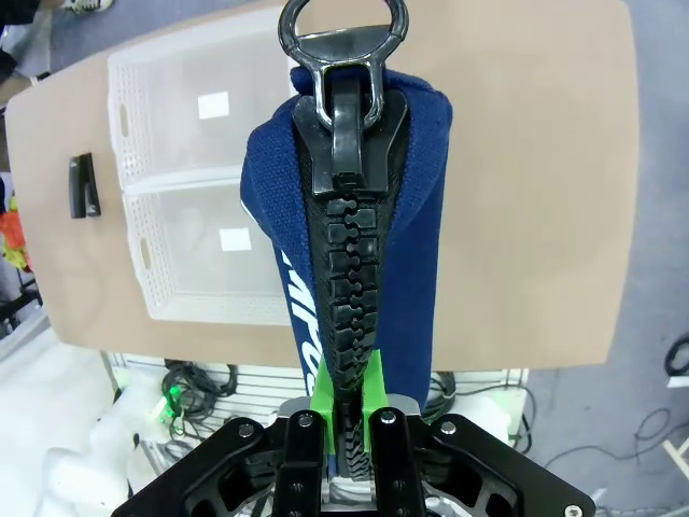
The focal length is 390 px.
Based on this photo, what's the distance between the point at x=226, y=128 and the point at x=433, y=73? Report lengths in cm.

30.2

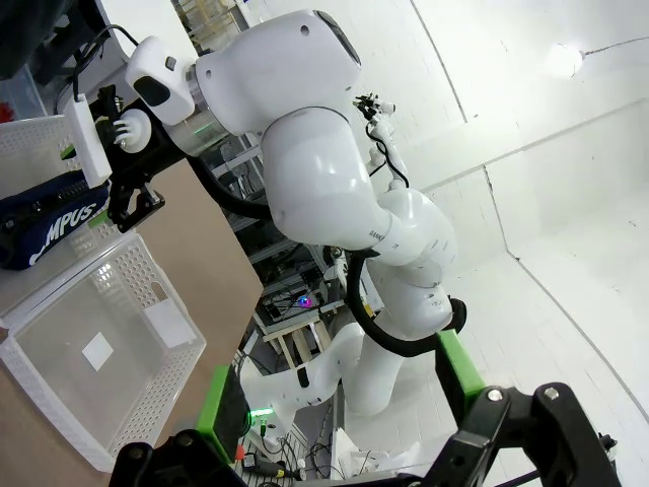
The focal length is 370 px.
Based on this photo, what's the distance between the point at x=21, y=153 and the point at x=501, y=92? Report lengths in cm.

367.7

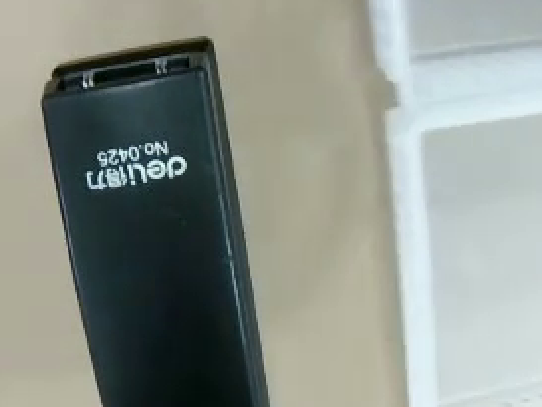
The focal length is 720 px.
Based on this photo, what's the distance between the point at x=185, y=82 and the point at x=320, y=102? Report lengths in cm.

25.8

